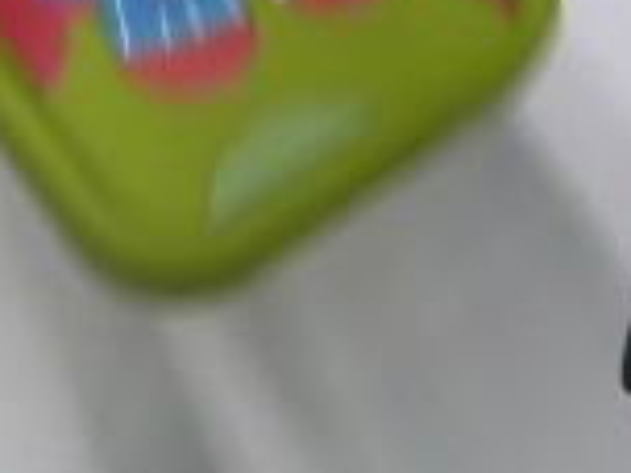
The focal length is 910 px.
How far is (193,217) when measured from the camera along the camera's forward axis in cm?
10.4

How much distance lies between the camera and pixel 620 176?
22.0 cm

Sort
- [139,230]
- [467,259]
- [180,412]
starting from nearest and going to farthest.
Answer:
[139,230] → [180,412] → [467,259]

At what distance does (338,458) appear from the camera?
0.19 m

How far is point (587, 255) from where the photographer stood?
21.2cm

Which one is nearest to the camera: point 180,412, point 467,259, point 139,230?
point 139,230

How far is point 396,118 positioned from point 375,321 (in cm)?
9.0

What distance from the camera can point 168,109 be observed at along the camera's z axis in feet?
0.36

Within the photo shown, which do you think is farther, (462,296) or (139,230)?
(462,296)

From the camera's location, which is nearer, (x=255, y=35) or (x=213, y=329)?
(x=255, y=35)

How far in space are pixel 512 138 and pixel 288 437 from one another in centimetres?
8.6

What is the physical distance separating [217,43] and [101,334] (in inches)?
3.58

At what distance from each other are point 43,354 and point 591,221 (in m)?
0.12

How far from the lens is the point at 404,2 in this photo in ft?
0.40

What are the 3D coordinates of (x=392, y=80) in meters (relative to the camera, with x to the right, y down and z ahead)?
(0.009, -0.019, 0.116)

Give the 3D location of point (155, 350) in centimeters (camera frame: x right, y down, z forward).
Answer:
(-3.3, 2.4, 18.7)

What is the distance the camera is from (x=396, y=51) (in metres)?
0.12

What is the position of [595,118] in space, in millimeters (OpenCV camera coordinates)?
(62, -28, 225)

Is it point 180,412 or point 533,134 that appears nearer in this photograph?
point 180,412

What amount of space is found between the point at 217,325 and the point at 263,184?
0.290 feet

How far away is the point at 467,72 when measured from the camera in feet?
0.39

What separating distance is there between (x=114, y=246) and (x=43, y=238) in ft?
0.32

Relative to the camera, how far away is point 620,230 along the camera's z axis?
21.5 centimetres
